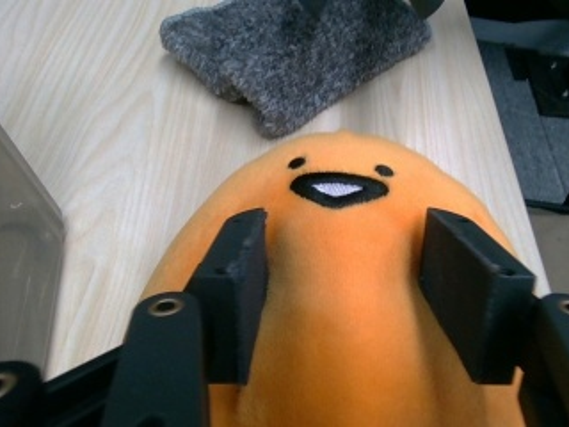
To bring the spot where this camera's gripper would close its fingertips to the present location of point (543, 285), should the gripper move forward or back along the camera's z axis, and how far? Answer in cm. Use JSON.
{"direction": "forward", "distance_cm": 7.3}

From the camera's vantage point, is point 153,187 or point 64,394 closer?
point 64,394

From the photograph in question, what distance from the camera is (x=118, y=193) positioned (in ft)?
0.735

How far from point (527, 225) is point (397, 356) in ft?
0.563

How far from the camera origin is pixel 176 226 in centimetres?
21.1

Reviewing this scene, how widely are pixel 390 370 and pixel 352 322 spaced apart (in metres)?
0.011

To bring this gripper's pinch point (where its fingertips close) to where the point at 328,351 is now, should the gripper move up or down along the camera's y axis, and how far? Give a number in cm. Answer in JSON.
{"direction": "down", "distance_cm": 2.0}

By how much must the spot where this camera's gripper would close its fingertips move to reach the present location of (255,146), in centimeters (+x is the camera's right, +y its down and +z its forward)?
(-3.5, -4.8, 12.6)

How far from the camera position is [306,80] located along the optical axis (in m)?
0.238

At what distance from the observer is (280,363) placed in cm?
7.8

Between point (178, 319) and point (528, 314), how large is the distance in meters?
0.060

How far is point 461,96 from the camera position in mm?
258

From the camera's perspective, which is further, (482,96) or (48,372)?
(482,96)

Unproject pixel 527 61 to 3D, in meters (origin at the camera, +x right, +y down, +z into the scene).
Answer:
(0.840, -0.527, 1.273)

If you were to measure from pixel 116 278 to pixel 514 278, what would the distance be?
182mm

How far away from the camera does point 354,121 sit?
248 millimetres

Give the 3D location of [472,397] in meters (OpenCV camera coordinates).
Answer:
(0.040, 0.039, 0.078)

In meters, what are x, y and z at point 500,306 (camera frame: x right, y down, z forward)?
(0.037, 0.016, 0.064)

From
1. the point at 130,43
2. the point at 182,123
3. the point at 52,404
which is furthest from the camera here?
the point at 130,43

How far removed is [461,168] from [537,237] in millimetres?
135

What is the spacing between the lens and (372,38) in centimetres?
25.5

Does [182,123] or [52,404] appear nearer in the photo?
[52,404]

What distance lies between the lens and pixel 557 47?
1.251m

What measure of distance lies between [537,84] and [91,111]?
139.7cm

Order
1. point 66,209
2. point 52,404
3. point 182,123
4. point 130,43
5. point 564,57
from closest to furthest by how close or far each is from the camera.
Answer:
point 52,404
point 66,209
point 182,123
point 130,43
point 564,57

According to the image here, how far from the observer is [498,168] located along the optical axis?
224 mm

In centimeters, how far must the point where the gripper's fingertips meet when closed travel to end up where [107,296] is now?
13.3
